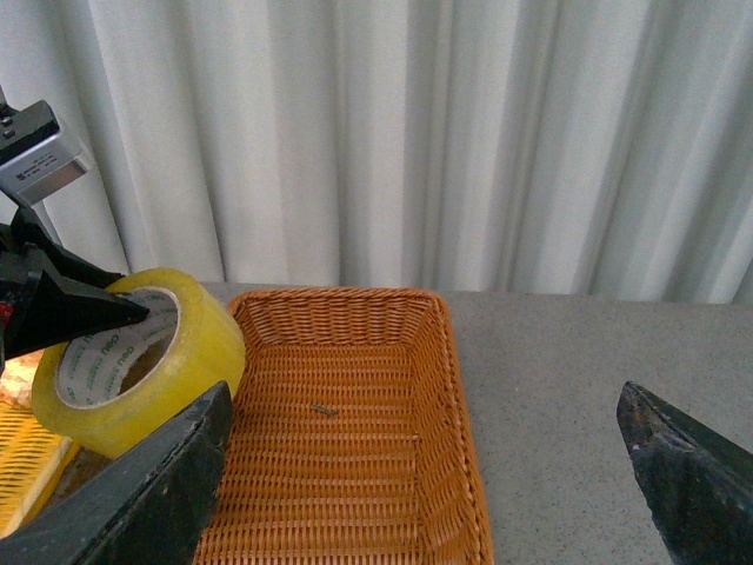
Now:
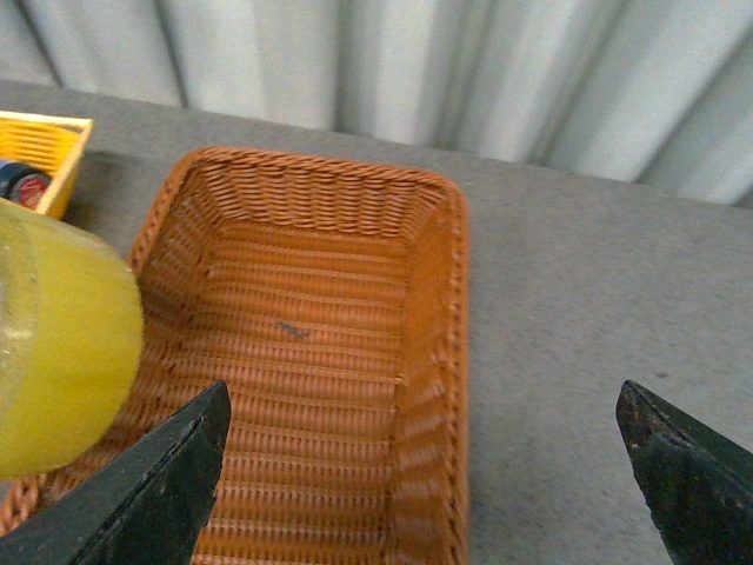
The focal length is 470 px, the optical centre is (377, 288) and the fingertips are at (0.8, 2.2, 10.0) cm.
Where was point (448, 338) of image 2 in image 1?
[449, 387]
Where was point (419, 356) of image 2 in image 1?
[428, 412]
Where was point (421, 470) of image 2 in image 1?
[445, 497]
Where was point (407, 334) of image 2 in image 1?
[417, 404]
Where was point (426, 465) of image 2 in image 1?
[448, 492]
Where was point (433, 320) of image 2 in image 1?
[435, 382]
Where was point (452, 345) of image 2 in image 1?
[452, 390]
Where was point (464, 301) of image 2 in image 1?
[455, 361]
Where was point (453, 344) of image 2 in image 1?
[453, 389]
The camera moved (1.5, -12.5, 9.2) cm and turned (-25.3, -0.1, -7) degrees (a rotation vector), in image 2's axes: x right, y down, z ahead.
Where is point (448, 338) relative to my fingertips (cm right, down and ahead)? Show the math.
Same point in image 1: (449, 387)
Lens distortion: small
Without the rotation = (449, 387) rotated by (25.3, 0.1, 7) degrees = (450, 185)
Shift in y = 185 - 338 = -153 px
Pixels from centre = 185 - 288 = -103 px
Depth = (focal length · move down - pixels from centre · move ahead) / shift = (470 · (-12.5) - (-103) · 9.2) / (-153) = (-5875 - (-947.6)) / (-153) = -4927.4 / (-153) = 32.2 cm
Right of the camera = (x - centre x) · depth / focal length = (448 - 377) · 32.2 / 470 = 4.9 cm
Down from the camera = (y - centre y) · depth / focal length = (338 - 288) · 32.2 / 470 = 3.4 cm
Offset = (right, down, depth) - fingertips = (4.9, 3.4, 32.2) - (0.8, 2.2, 10.0) = (4.1, 1.2, 22.2) cm
Would the fingertips close on that exact spot? no
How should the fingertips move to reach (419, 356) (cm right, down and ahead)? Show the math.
Same point in image 1: (428, 412)
Lens distortion: small
Without the rotation = (428, 412) rotated by (25.3, 0.1, 7) degrees = (425, 207)
Shift in y = 207 - 356 = -149 px
Pixels from centre = 207 - 288 = -81 px
Depth = (focal length · move down - pixels from centre · move ahead) / shift = (470 · (-12.5) - (-81) · 9.2) / (-149) = (-5875 - (-745.2)) / (-149) = -5129.8 / (-149) = 34.4 cm
Right of the camera = (x - centre x) · depth / focal length = (419 - 377) · 34.4 / 470 = 3.1 cm
Down from the camera = (y - centre y) · depth / focal length = (356 - 288) · 34.4 / 470 = 5.0 cm
Offset = (right, down, depth) - fingertips = (3.1, 5.0, 34.4) - (0.8, 2.2, 10.0) = (2.3, 2.8, 24.4) cm
Would the fingertips close on that exact spot? no
